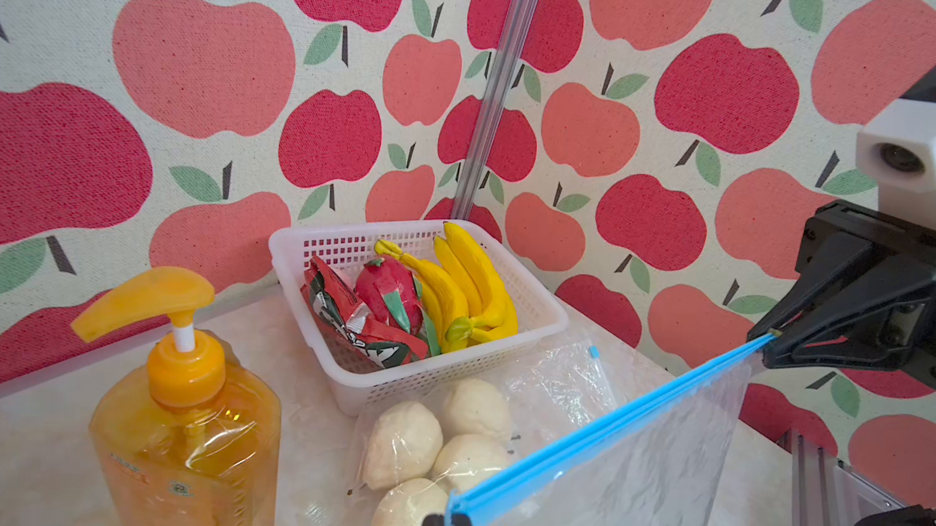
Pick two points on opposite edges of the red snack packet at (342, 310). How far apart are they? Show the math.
True size ~ 12.3 cm
Opposite edges: (305, 281), (406, 362)
Size in pixels = sqrt((406 - 305)**2 + (362 - 281)**2) = 129 px
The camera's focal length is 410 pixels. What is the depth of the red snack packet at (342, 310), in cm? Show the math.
Distance from the camera = focal length * true size / size in pixels = 410 * 12.3 / 129 = 39.1 cm
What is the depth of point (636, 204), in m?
0.741
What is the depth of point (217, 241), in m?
0.533
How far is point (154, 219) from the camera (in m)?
0.460
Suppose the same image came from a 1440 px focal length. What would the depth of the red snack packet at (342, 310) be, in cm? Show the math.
Distance from the camera = focal length * true size / size in pixels = 1440 * 12.3 / 129 = 137.3 cm
